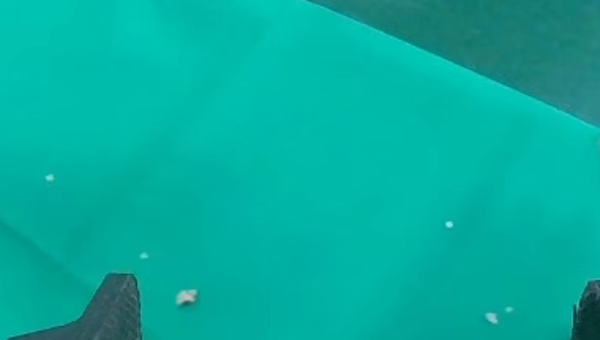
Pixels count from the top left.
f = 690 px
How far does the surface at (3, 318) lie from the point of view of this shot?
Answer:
around 66.0 cm
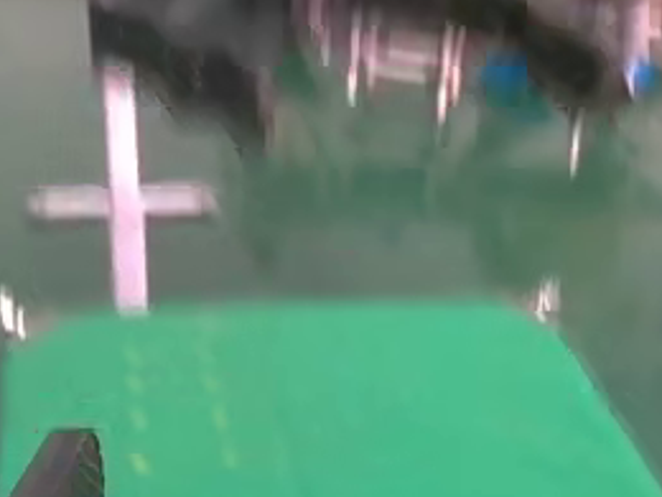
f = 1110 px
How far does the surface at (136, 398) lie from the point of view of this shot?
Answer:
around 122.1 cm
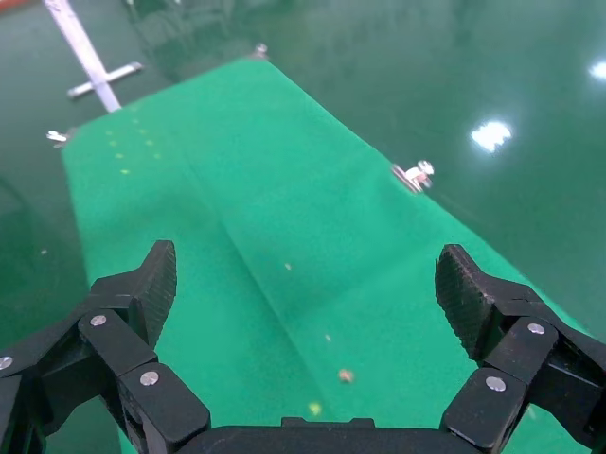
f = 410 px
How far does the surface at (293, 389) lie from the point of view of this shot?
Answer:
around 59.7 cm
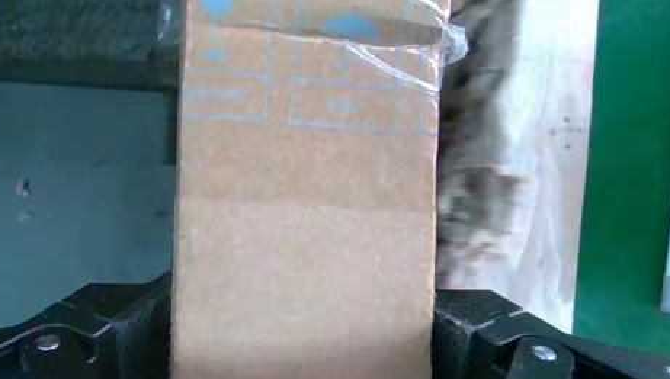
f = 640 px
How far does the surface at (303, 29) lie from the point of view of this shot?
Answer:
around 12.4 cm
